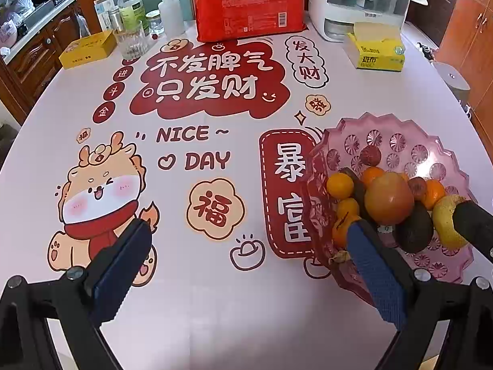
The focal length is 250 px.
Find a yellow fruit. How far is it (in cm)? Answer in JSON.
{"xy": [339, 186], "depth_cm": 28.1}
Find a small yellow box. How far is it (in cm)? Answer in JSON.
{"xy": [97, 47], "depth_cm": 56.2}
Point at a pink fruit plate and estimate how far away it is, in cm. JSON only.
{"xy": [411, 151], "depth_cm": 32.2}
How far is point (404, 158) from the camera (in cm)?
32.7
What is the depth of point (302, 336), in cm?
22.8
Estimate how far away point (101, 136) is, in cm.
41.5
